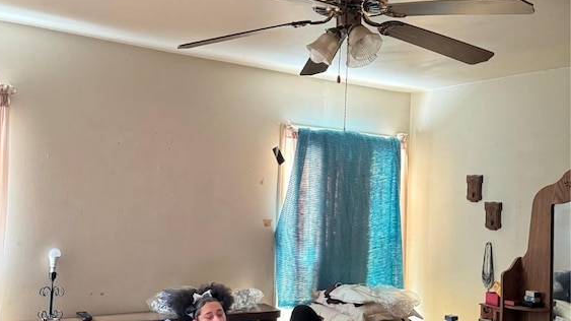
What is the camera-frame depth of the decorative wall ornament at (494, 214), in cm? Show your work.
Edge pixels: (493, 201), (493, 231)
Real size parallel to the image plane: about 20.6 cm
Size in the image = 231 - 201 = 30 px
Focal length: about 610 px
Distance = focal length * real size / size in the image = 610 * 20.6 / 30 = 418.9 cm
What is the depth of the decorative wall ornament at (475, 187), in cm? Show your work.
Edge pixels: (474, 174), (474, 203)
Real size parallel to the image plane: about 20.9 cm
Size in the image = 203 - 174 = 29 px
Distance = focal length * real size / size in the image = 610 * 20.9 / 29 = 439.6 cm
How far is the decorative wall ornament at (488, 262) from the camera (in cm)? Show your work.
Edge pixels: (487, 241), (487, 289)
Real size parallel to the image plane: about 33.8 cm
Size in the image = 289 - 241 = 48 px
Distance = focal length * real size / size in the image = 610 * 33.8 / 48 = 429.5 cm
